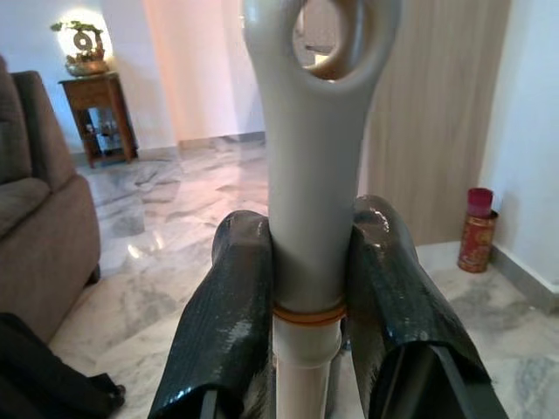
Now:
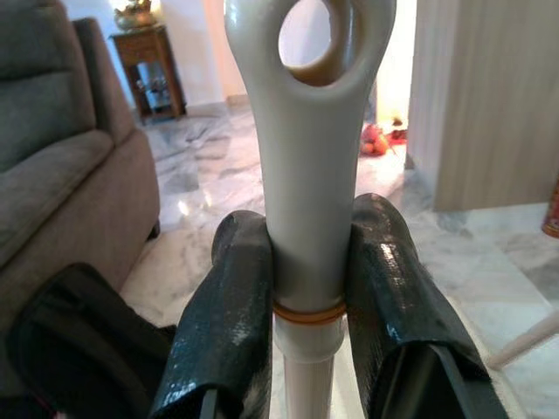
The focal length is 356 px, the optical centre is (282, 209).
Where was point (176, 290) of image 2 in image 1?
[112, 337]
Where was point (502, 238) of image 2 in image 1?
hidden
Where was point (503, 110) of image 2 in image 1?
[417, 160]
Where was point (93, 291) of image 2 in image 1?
[14, 343]
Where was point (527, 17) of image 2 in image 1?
[427, 84]
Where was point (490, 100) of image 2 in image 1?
[405, 151]
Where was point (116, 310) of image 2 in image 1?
[39, 361]
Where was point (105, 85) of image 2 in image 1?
[44, 134]
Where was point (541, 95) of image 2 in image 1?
[447, 148]
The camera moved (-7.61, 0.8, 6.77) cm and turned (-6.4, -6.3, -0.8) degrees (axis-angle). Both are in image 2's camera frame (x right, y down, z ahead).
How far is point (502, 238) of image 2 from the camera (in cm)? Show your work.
Same point in image 1: hidden, so can't triangulate
Depth by eye ~ 115.6 cm
